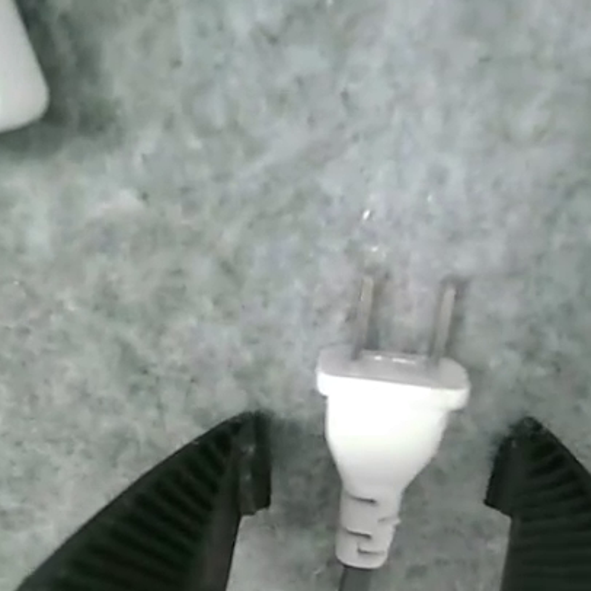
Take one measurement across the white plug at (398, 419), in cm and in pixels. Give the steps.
Physical size ≈ 2.3 cm
Edges: (326, 427), (448, 414)
Size in the image = √((448 − 326)² + (427 − 414)²) = 123 px
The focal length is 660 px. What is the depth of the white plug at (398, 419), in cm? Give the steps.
Depth = focal length × physical size / size in the image = 660 × 2.3 / 123 = 12.3 cm
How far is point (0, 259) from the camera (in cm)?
11.9
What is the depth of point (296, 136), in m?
0.113
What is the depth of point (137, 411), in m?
0.132
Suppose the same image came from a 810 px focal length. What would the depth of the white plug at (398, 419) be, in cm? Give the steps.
Depth = focal length × physical size / size in the image = 810 × 2.3 / 123 = 15.1 cm
